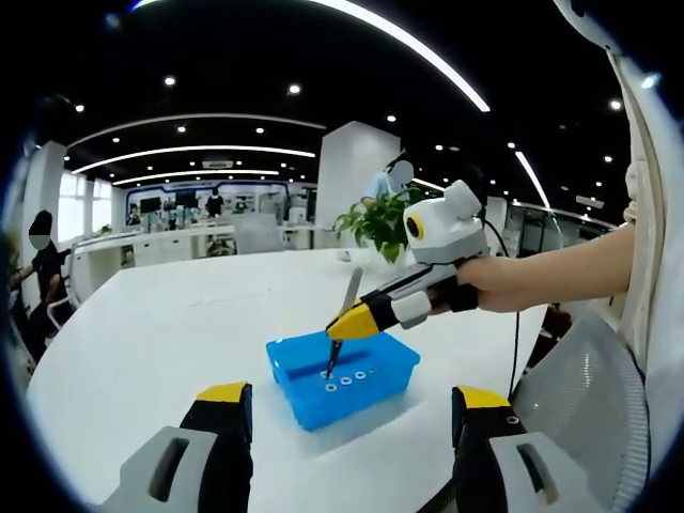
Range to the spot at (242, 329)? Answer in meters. About 0.387 meters from the camera.
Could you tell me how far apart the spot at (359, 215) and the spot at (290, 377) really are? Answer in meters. Approximately 0.655 meters.
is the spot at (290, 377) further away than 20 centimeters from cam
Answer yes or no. Yes.
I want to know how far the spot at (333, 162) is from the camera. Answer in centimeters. That's 338.0 centimeters.
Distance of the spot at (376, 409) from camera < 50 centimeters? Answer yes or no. Yes.
